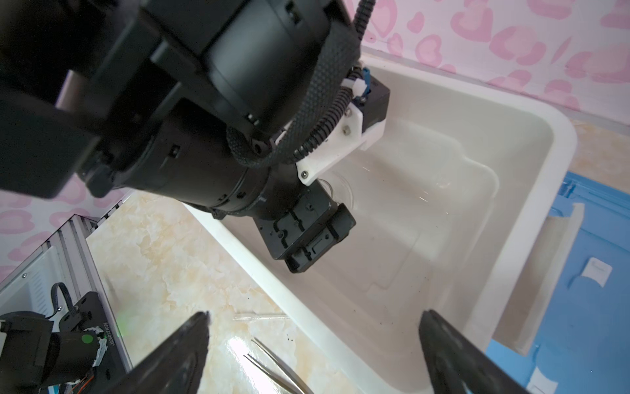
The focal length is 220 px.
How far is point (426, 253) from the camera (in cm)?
30.2
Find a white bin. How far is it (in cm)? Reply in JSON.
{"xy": [447, 193], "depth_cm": 29.3}
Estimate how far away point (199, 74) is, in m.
0.078
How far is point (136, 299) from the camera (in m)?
0.386
